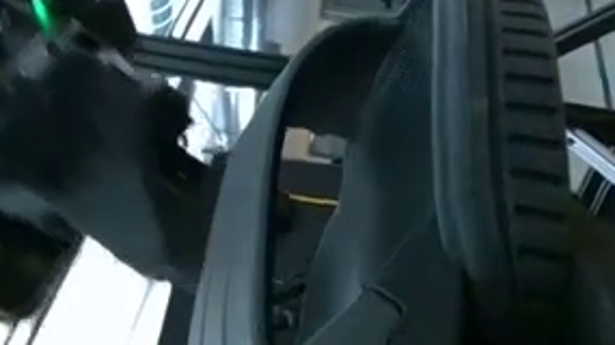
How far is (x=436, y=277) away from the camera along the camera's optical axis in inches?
3.01

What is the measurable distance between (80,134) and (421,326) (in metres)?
0.212

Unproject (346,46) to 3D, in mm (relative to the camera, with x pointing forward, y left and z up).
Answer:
(159, -9, 29)

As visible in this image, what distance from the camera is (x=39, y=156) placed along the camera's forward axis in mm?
257

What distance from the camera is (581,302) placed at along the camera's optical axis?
0.242 ft

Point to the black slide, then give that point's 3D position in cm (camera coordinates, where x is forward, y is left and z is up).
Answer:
[471,169], at (9.3, -2.2, 0.0)

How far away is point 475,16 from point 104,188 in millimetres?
178

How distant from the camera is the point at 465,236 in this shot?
3.28 inches

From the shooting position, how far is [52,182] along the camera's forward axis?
258 millimetres

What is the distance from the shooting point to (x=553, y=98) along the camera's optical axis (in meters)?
0.097

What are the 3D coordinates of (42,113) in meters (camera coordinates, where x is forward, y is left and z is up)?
(0.255, 0.089, 0.021)

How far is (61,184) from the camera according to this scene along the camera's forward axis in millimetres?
258

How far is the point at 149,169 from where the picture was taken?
0.843ft
